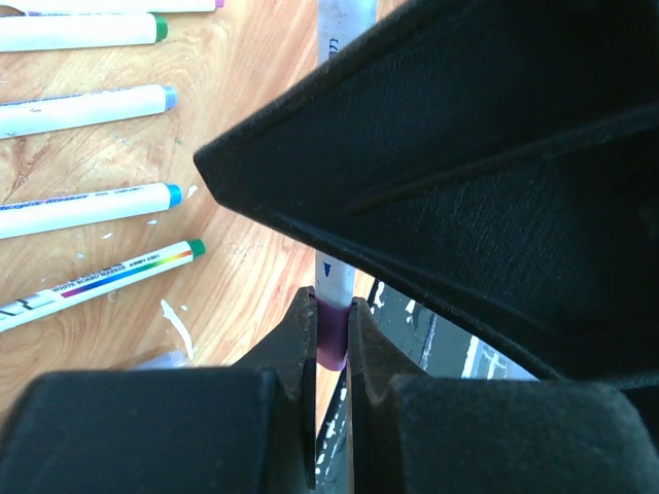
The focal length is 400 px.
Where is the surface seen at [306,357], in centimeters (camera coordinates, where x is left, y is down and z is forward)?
(0.6, 2.2, 8.4)

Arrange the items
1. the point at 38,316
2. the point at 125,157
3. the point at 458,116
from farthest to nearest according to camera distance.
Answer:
the point at 125,157 → the point at 38,316 → the point at 458,116

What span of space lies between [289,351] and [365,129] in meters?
0.049

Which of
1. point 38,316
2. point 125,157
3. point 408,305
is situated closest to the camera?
point 38,316

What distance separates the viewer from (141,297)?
0.193 m

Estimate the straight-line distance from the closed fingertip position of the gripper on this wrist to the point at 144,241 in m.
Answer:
0.105

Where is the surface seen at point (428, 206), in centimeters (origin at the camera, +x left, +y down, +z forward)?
(-1.6, -0.8, 6.8)

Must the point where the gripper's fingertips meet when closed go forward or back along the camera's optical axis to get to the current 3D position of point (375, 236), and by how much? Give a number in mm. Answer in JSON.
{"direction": "back", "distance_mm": 75}

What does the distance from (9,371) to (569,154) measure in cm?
20.6

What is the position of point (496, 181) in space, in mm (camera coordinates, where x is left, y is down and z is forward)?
(-25, -11, 63)

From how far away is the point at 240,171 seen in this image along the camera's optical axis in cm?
8.1

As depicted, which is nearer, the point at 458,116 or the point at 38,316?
the point at 458,116

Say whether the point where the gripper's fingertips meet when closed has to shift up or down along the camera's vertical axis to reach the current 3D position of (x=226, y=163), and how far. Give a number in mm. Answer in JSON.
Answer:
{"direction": "up", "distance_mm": 36}

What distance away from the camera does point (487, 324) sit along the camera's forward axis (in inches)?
2.72

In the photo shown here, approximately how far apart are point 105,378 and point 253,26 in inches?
9.79

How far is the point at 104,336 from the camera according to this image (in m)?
0.183

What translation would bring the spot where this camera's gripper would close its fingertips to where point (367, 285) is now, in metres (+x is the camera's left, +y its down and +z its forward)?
(-0.023, 0.006, 0.133)

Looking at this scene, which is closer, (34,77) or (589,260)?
(589,260)

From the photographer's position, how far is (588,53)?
0.051 meters

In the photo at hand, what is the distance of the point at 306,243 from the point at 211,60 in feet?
0.599

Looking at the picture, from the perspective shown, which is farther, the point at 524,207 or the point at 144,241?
the point at 144,241

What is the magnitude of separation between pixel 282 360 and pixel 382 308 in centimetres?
21.4

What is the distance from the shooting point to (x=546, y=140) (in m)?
0.056

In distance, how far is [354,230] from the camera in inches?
3.00

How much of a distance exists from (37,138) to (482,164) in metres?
0.189

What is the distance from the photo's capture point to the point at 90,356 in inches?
7.05

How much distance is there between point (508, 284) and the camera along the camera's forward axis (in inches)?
2.71
